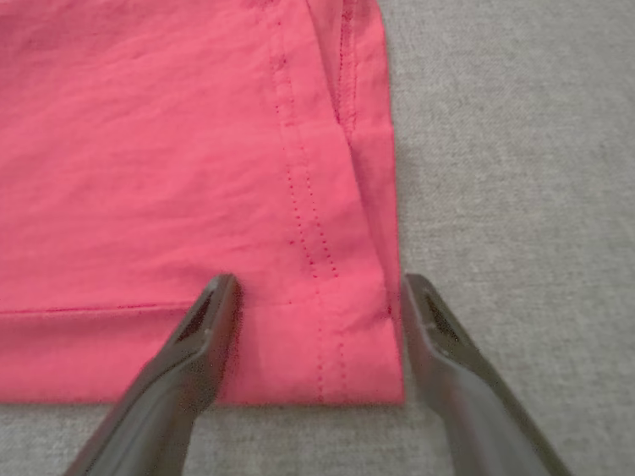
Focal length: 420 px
distance from the jersey at [24, 210] to the point at [84, 47] = 6.9 cm
camera-to-jersey at [24, 210] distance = 11.7 cm
range offset the point at [579, 395] behind the point at [144, 416] = 2.4 cm
the point at [498, 207] observed depth = 11.6 cm
the point at [69, 269] or the point at [84, 47] nearer camera = the point at [69, 269]
viewer distance to the point at [392, 221] = 11.4 cm
